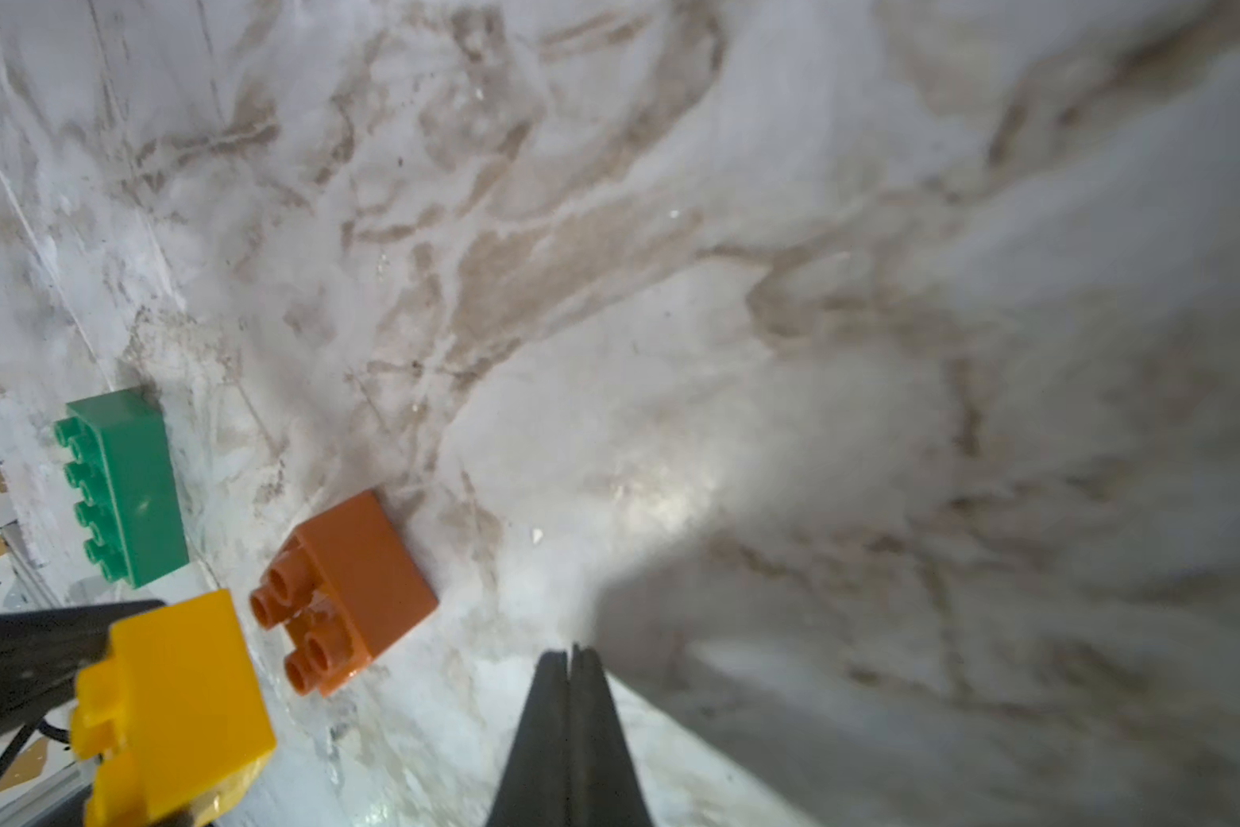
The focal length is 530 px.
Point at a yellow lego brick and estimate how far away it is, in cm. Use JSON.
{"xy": [172, 720], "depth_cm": 9.3}
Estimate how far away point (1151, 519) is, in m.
0.053
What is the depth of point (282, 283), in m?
0.131
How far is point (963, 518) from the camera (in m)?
0.062
